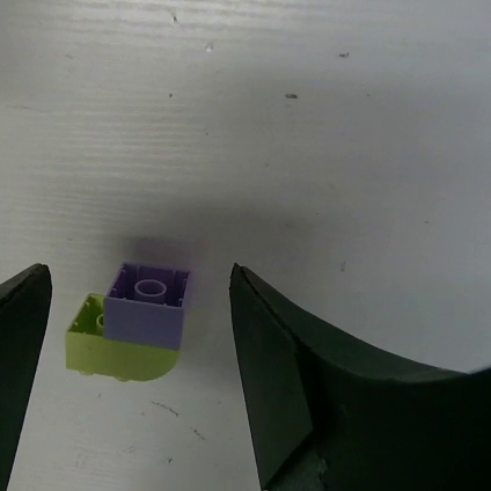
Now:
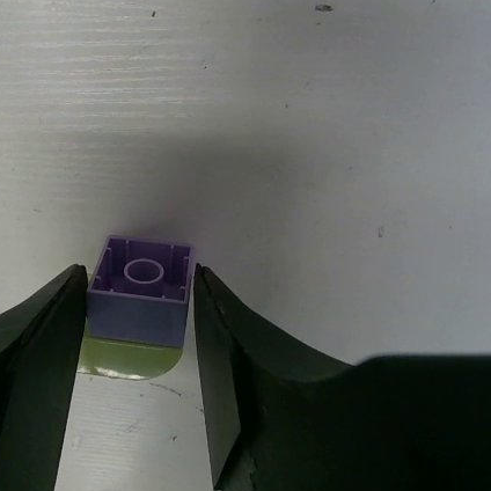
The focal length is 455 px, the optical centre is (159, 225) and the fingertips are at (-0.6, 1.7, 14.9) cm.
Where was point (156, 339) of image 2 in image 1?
[158, 342]
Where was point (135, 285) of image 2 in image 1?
[143, 297]
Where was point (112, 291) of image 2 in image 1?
[125, 298]
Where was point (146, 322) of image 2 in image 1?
[151, 326]
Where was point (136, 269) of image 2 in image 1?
[144, 286]
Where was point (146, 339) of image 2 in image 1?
[150, 342]
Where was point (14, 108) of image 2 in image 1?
[61, 158]
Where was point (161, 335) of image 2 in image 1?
[162, 338]
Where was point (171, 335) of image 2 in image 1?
[171, 338]
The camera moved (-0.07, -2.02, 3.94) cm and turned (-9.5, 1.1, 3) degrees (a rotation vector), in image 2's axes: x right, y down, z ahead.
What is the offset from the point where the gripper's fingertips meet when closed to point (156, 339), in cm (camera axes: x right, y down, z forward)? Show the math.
In image 1: (158, 342)
Lens distortion: small
Without the rotation = (158, 342) rotated by (9.5, -1.1, -3) degrees = (153, 264)
Disparity in y = 264 − 339 = -75 px
Pixels from centre = 264 − 225 = 39 px
Depth = (focal length × move down − pixels from centre × move ahead) / disparity = (455 × (-2.02) − 39 × 3.94) / (-75) = (-919.1 − 153.66) / (-75) = -1072.76 / (-75) = 14.3 cm
Right of the camera = (x − centre x) × depth / focal length = (156 − 159) × 14.3 / 455 = -0.1 cm
Down from the camera = (y − centre y) × depth / focal length = (339 − 225) × 14.3 / 455 = 3.6 cm
From the fingertips = (right, down, depth) − fingertips = (-0.1, 3.6, 14.3) − (-0.6, 1.7, 14.9) = (0.5, 1.9, -0.6) cm
Is that point where the fingertips would close? yes
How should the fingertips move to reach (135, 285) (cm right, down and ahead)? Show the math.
In image 1: (143, 297)
Lens distortion: small
Without the rotation = (143, 297) rotated by (9.5, -1.1, -3) degrees = (136, 222)
Disparity in y = 222 − 285 = -63 px
Pixels from centre = 222 − 225 = -3 px
Depth = (focal length × move down − pixels from centre × move ahead) / disparity = (455 × (-2.02) − (-3) × 3.94) / (-63) = (-919.1 − (-11.82)) / (-63) = -907.28 / (-63) = 14.4 cm
Right of the camera = (x − centre x) × depth / focal length = (135 − 159) × 14.4 / 455 = -0.8 cm
Down from the camera = (y − centre y) × depth / focal length = (285 − 225) × 14.4 / 455 = 1.9 cm
From the fingertips = (right, down, depth) − fingertips = (-0.8, 1.9, 14.4) − (-0.6, 1.7, 14.9) = (-0.2, 0.2, -0.5) cm
Is that point where the fingertips would close? yes
